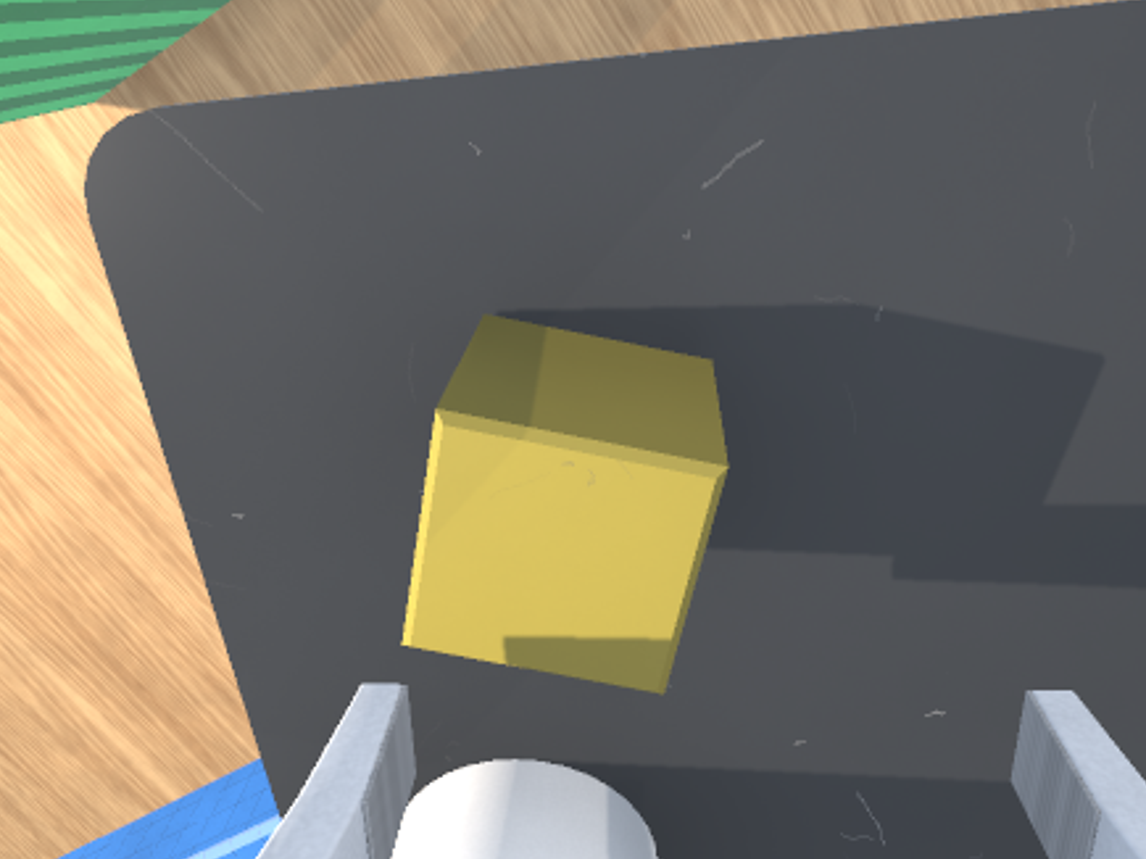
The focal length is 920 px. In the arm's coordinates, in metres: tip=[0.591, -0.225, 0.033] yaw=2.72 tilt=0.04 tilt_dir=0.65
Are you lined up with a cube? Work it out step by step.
Cube: pixel (567, 504)
Going straight down, the gripper lands at: (696, 528)
Gap right in the image ≈ -0.019 m
Gap up in the image ≈ 0.028 m
Image right, in the arm's axes = (cos(yaw), sin(yaw)) = (cos(2.72), sin(2.72)) = (-0.912, 0.409)
Image up, in the arm's axes = (-sin(yaw), cos(yaw)) = (-0.409, -0.912)
Move = gap right * image right + gap up * image up = -0.019 * (-0.912, 0.409) + 0.028 * (-0.409, -0.912) = (0.006, -0.033) m
Goal = tip + move = (0.591, -0.225) + (0.006, -0.033) = (0.597, -0.258) m
Length of the move = sqrt(0.006^2 + (-0.033)^2) = 0.034 m
Lined up (within 0.02 m)? 0.034 >= 0.02, so no
